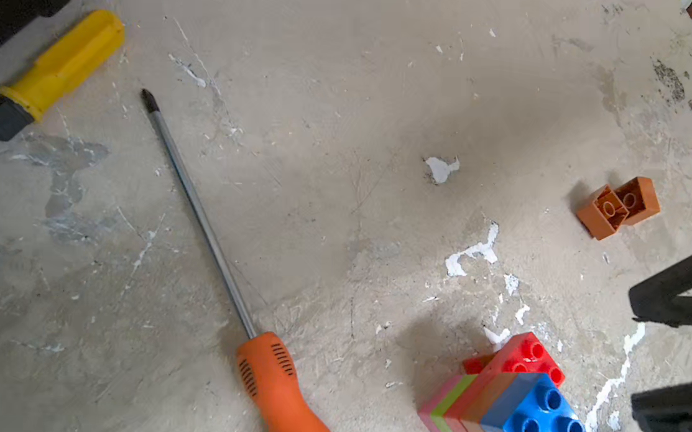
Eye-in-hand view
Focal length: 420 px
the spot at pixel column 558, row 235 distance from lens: 12.8 inches
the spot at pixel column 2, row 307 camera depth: 8.7 inches
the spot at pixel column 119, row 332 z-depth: 8.9 inches
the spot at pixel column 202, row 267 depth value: 9.7 inches
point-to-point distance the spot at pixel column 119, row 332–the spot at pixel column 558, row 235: 12.0 inches
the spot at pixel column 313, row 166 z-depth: 11.4 inches
